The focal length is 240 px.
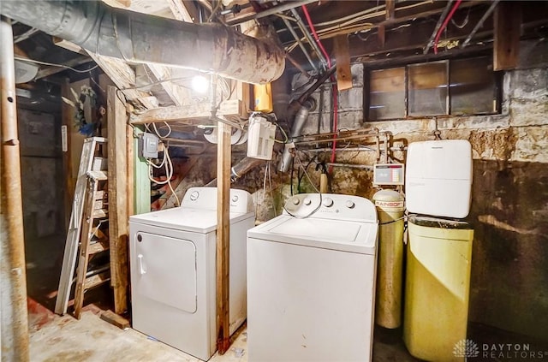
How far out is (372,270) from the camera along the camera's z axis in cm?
129

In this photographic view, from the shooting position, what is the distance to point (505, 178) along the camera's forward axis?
200cm

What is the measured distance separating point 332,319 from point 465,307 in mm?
1034

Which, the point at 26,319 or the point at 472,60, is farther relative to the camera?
the point at 472,60

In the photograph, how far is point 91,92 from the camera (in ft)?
8.22

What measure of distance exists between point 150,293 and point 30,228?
3.18 m

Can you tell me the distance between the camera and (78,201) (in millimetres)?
2285

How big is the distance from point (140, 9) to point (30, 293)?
3.08m

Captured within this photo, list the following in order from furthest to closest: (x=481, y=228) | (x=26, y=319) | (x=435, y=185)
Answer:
(x=481, y=228) → (x=435, y=185) → (x=26, y=319)

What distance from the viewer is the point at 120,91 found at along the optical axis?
6.99 feet

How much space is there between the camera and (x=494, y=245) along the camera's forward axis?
2.05m

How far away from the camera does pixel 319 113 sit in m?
2.58

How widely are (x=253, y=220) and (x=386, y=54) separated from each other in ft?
6.76

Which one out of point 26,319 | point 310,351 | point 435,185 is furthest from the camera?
point 435,185

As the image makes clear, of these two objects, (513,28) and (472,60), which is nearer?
(513,28)

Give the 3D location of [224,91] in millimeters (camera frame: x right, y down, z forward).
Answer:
(-383, -699, 1837)

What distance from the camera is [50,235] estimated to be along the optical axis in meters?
3.88

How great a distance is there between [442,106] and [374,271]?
178cm

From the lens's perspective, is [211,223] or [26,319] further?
[211,223]

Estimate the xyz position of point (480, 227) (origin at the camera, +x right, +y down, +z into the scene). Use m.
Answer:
(1.83, 0.41, 2.09)

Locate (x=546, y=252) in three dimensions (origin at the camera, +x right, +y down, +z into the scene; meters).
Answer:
(2.20, 0.58, 1.91)

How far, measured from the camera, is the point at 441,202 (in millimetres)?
1764

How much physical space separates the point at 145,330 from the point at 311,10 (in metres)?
2.82
